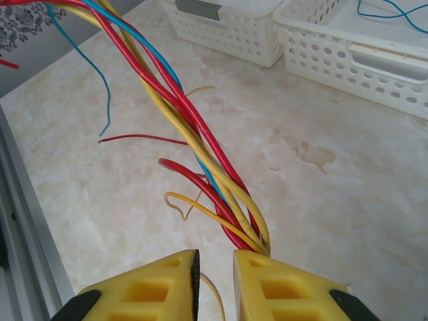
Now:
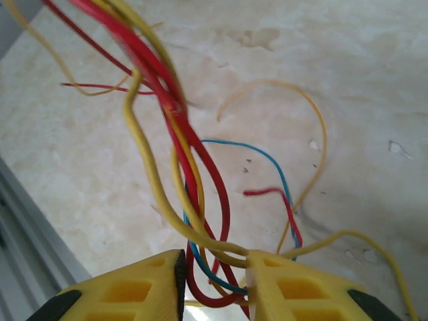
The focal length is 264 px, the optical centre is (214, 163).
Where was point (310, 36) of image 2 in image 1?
[364, 174]
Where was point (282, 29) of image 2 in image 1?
[338, 155]
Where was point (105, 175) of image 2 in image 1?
[133, 238]
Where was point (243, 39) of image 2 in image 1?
[299, 149]
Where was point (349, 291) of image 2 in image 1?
on the gripper
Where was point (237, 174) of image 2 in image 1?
hidden
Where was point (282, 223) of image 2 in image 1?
out of view
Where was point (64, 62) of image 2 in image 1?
[114, 96]
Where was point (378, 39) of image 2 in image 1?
[427, 204]
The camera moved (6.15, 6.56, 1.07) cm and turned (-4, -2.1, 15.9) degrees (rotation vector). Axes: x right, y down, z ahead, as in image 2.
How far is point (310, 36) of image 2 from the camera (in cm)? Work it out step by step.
Same point in image 1: (364, 174)
Lens distortion: small
Corrected for the turn = (364, 174) rotated by (4, 2.1, -15.9) degrees = (372, 112)
Disparity in y = 112 - 36 = 76 px
Pixels from centre = 112 - 163 = -51 px
Depth = (focal length * move down - pixels from centre * move ahead) / disparity = (264 * 6.56 - (-51) * 1.07) / 76 = (1731.84 - (-54.57)) / 76 = 1786.41 / 76 = 23.5 cm
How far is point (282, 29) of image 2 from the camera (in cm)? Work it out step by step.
Same point in image 1: (338, 155)
Lens distortion: small
Corrected for the turn = (338, 155) rotated by (4, 2.1, -15.9) degrees = (341, 100)
Disparity in y = 100 - 29 = 71 px
Pixels from centre = 100 - 163 = -63 px
Depth = (focal length * move down - pixels from centre * move ahead) / disparity = (264 * 6.56 - (-63) * 1.07) / 71 = (1731.84 - (-67.41)) / 71 = 1799.25 / 71 = 25.3 cm
